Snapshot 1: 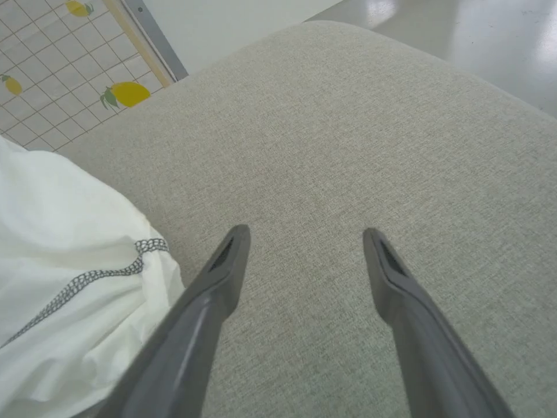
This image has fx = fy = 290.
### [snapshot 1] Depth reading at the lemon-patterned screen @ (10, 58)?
Estimated at 644 mm.

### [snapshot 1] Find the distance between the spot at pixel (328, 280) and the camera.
I'd say 161 mm.

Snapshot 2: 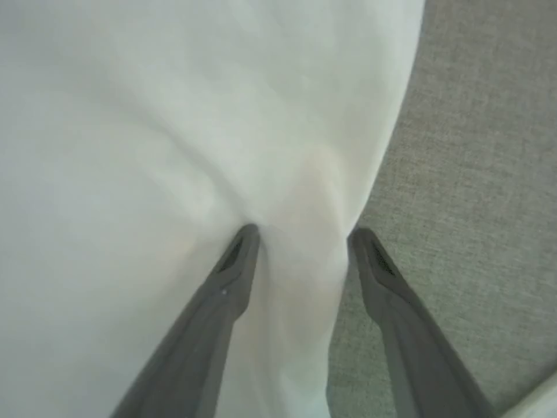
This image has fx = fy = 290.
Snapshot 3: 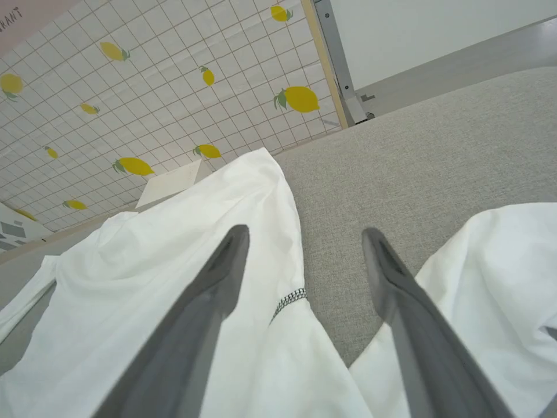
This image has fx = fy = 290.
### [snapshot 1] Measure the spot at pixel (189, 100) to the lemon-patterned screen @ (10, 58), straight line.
approx 629 mm

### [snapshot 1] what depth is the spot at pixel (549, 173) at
I'd estimate 163 mm.

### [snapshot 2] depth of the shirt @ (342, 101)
The camera is 93 mm from the shirt @ (342, 101).

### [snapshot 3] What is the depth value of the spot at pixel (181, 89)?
It's 786 mm away.

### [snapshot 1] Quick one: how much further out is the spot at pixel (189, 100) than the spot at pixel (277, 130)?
About 80 mm.

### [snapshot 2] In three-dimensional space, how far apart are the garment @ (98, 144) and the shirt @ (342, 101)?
It comes to 83 mm.

